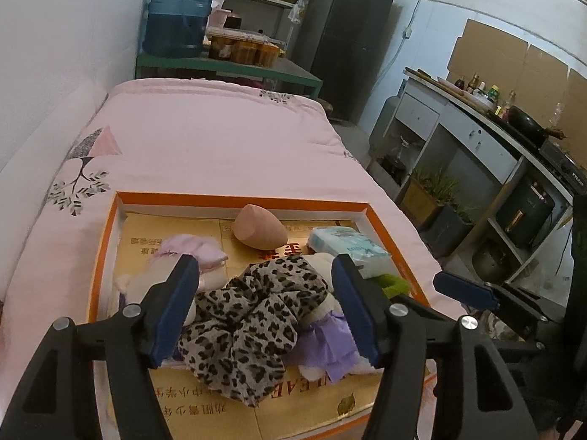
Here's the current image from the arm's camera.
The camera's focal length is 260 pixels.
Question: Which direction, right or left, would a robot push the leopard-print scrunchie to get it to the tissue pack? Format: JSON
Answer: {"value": "right"}

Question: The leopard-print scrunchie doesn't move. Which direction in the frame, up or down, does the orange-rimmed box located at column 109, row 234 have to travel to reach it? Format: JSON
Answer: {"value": "down"}

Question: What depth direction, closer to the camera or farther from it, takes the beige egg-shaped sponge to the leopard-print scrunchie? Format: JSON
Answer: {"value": "closer"}

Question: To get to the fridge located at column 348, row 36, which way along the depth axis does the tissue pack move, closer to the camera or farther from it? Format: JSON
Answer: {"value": "farther"}

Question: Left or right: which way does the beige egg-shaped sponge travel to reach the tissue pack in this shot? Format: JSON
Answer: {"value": "right"}

